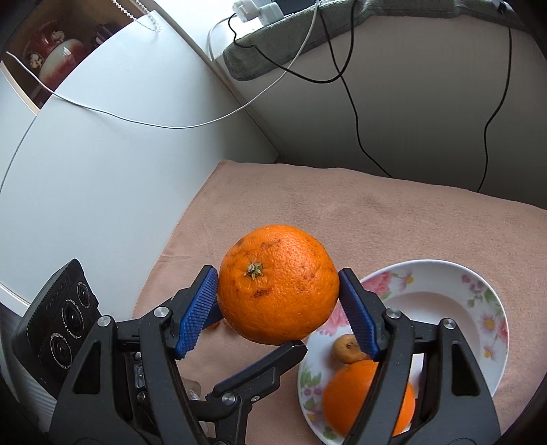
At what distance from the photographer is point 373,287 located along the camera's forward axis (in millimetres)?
149

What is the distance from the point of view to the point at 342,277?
102 millimetres

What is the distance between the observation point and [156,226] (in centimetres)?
36.4

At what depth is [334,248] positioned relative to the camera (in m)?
0.21

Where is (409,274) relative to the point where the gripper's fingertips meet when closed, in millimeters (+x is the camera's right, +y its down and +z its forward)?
(105, 9, 8)

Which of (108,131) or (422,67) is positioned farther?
(108,131)

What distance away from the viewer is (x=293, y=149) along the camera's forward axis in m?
0.51

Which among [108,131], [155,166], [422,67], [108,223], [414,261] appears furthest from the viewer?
[155,166]

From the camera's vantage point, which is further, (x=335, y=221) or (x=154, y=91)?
(x=154, y=91)

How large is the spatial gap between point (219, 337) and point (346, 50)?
41.6 centimetres

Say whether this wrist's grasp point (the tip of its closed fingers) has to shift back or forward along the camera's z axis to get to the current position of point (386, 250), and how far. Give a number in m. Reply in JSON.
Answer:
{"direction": "forward", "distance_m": 0.053}

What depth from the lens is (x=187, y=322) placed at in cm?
6.9

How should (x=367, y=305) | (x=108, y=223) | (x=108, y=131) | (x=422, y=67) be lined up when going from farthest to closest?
(x=108, y=223), (x=108, y=131), (x=422, y=67), (x=367, y=305)

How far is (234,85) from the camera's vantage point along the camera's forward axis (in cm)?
39.4

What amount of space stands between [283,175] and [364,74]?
198 millimetres

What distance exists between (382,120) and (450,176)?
0.542ft

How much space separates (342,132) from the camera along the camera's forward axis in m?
0.36

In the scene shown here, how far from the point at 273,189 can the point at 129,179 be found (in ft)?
0.85

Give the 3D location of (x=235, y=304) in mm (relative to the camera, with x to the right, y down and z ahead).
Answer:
(-19, 43, 95)

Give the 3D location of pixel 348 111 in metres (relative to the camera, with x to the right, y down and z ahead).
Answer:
(0.124, -0.175, 0.305)

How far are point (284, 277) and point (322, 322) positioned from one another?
3.3 centimetres

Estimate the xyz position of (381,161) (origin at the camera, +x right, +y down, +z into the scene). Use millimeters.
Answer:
(208, -106, 362)

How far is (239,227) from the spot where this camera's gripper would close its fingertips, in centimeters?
18.7

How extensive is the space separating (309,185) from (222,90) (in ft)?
1.04

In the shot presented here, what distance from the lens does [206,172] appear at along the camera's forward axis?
426mm

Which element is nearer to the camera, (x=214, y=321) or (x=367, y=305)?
(x=367, y=305)

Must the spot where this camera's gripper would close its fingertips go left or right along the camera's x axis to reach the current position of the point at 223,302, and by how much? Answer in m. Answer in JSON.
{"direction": "left", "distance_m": 0.028}
